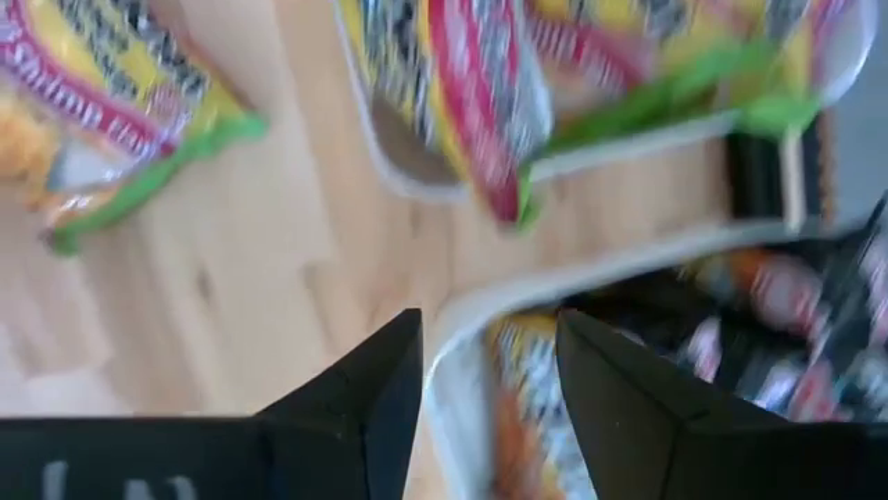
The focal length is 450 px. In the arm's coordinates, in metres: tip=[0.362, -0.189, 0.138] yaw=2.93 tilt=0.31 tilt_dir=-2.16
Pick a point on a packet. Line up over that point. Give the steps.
Packet: at (541, 464)
Spot straight below the gripper: (438, 267)
Offset right in the picture ≈ 0.040 m
Offset up in the picture ≈ -0.082 m
Picture right, in the arm's axes = (cos(yaw), sin(yaw)) = (cos(2.93), sin(2.93)) = (-0.978, 0.210)
Picture up, in the arm's axes = (-sin(yaw), cos(yaw)) = (-0.210, -0.978)
Move = offset right × picture right + offset up × picture up = 0.040 × (-0.978, 0.210) + (-0.082) × (-0.210, -0.978) = (-0.022, 0.089) m
Goal = tip + move = (0.362, -0.189) + (-0.022, 0.089) = (0.340, -0.100) m
Length of the move = √((-0.022)² + 0.089²) = 0.092 m
Lined up before the move (within 0.02 m)? 0.092 ≥ 0.02, so no
